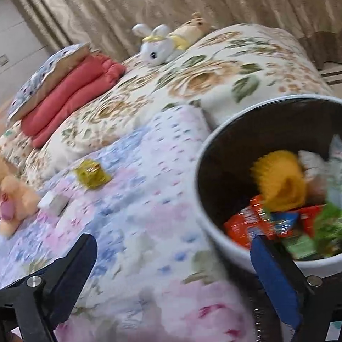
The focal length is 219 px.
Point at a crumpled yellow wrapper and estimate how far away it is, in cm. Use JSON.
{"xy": [92, 173], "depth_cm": 35.4}
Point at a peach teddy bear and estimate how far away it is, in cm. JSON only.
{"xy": [2, 192], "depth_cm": 43.4}
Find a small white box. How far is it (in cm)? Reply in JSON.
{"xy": [53, 202], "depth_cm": 38.6}
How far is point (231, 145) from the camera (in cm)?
24.3
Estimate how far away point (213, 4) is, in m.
1.05
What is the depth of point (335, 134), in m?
0.20
